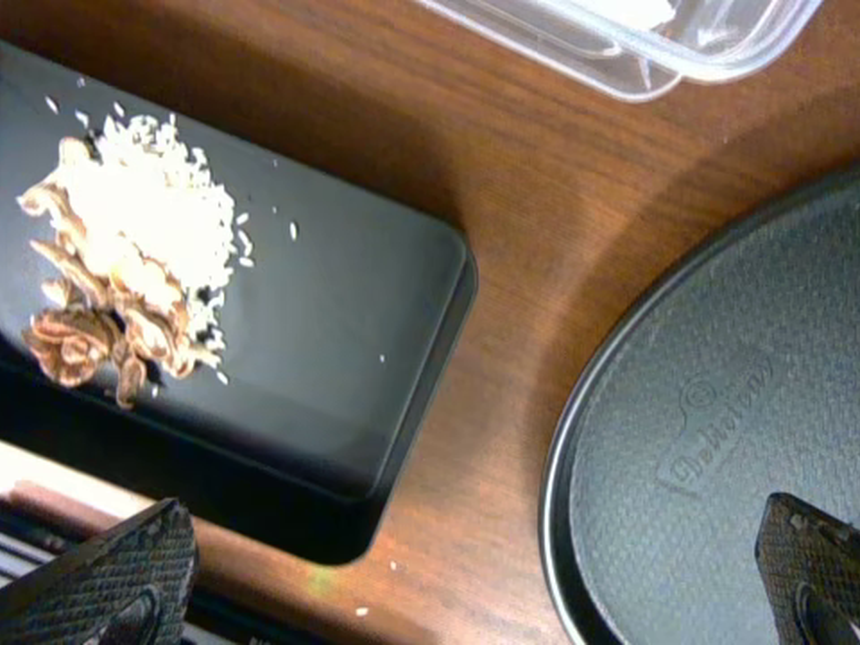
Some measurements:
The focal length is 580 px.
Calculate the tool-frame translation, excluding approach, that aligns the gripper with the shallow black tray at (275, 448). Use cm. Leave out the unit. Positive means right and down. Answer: (-11.2, 12.8)
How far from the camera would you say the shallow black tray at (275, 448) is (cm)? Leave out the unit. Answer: 31.6
